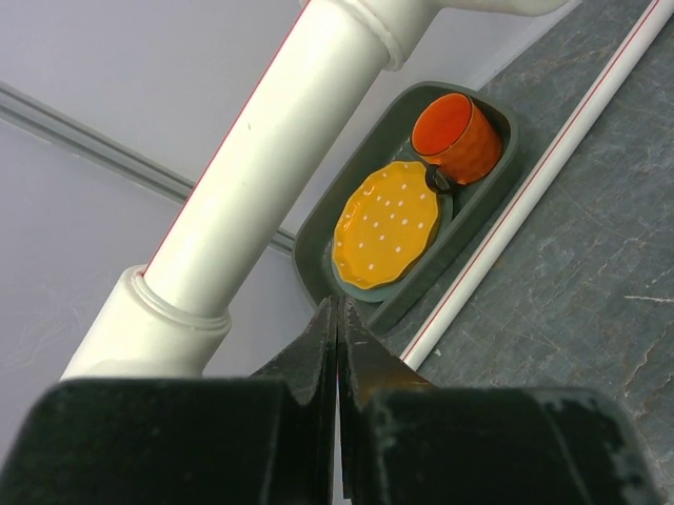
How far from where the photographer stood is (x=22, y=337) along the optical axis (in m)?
0.388

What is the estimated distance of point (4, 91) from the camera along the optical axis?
497 mm

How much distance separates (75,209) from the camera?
1.666 feet

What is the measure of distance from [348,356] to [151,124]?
0.593 metres

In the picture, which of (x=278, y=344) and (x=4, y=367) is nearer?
(x=4, y=367)

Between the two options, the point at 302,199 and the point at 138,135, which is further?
the point at 302,199

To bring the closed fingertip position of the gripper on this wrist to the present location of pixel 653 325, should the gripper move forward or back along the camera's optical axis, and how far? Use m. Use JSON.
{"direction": "forward", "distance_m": 0.201}

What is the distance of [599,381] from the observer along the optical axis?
0.362 metres

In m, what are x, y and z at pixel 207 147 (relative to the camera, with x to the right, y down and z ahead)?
(-0.204, -0.161, 0.621)

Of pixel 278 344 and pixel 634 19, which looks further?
pixel 278 344

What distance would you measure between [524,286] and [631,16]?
0.340 meters

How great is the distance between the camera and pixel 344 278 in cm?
58.9

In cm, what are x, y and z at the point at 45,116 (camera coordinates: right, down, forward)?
(-38.0, -17.7, 52.0)

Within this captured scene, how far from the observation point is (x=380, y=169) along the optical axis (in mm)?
625

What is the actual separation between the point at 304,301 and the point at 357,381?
673 mm

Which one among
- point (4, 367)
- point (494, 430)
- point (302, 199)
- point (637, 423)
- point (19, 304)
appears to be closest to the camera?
point (494, 430)

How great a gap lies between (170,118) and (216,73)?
0.312ft

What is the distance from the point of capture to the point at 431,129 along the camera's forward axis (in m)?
0.512

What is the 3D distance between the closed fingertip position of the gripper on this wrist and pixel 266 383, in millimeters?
115

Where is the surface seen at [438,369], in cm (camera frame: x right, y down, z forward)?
(11.1, 13.4, 47.8)

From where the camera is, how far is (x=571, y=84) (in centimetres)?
49.4

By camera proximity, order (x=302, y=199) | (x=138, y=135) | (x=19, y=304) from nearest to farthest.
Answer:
(x=19, y=304), (x=138, y=135), (x=302, y=199)

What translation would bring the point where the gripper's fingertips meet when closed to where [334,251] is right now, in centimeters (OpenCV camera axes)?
(-1.2, -2.2, 48.5)

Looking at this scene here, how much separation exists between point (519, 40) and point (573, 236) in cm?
32.0

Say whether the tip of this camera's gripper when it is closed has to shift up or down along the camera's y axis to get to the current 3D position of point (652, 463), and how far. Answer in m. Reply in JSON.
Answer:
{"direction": "down", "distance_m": 0.144}

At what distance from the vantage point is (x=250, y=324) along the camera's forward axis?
61.3 cm
